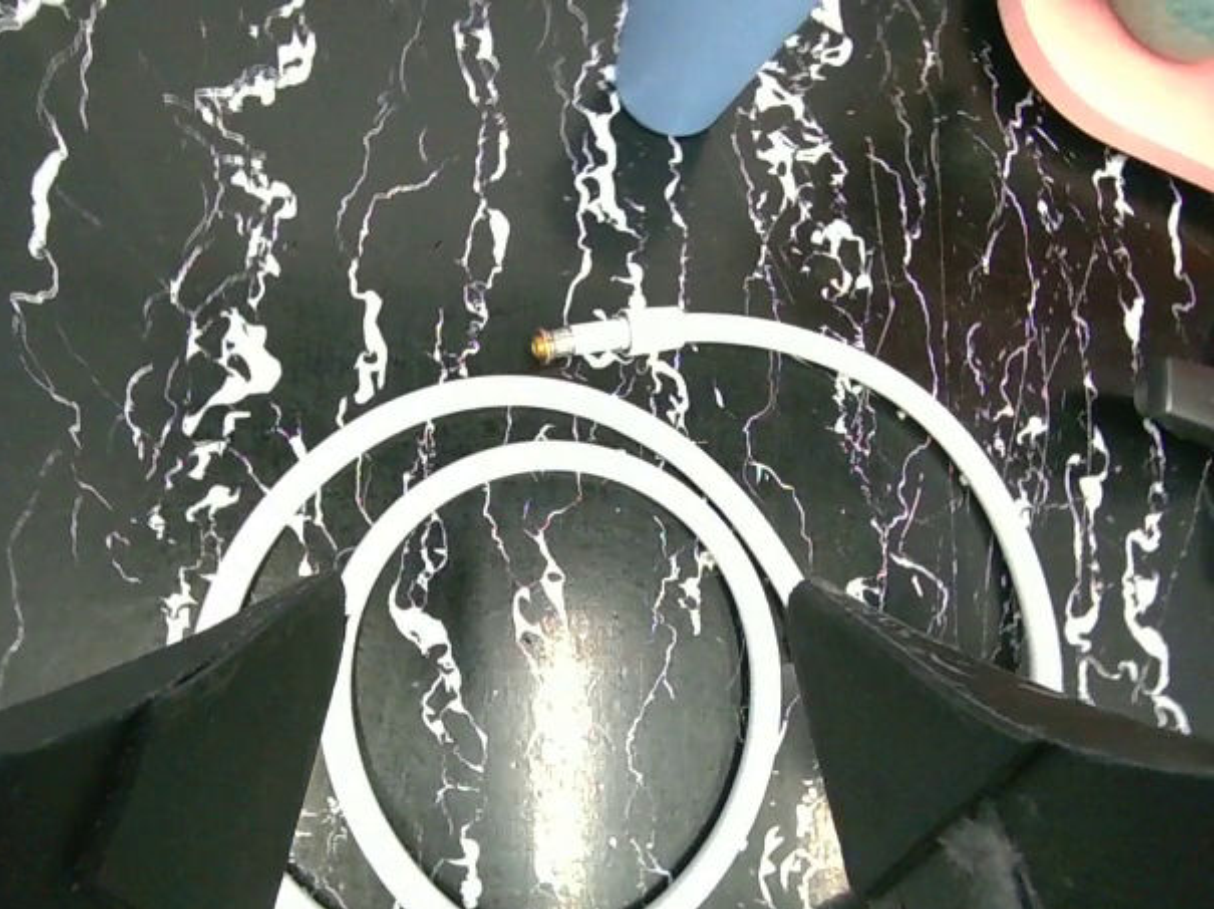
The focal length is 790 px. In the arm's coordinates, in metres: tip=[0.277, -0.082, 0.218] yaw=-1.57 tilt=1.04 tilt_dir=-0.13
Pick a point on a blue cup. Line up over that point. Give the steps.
Blue cup: at (689, 55)
Where the gripper would land: (467, 603)
Offset right in the picture: about 0.081 m
Offset up in the picture: about 0.236 m
Picture right, in the arm's axes = (cos(yaw), sin(yaw)) = (cos(-1.57), sin(-1.57)) = (0.001, -1.000)
Picture up, in the arm's axes = (-sin(yaw), cos(yaw)) = (1.000, 0.001)
Move = offset right * picture right + offset up * picture up = 0.081 * (0.001, -1.000) + 0.236 * (1.000, 0.001) = (0.236, -0.081) m
Goal = tip + move = (0.277, -0.082) + (0.236, -0.081) = (0.513, -0.163) m
Length of the move = sqrt(0.236^2 + (-0.081)^2) = 0.250 m
Lined up to begin with (within 0.02 m)? 0.250 >= 0.02, so no
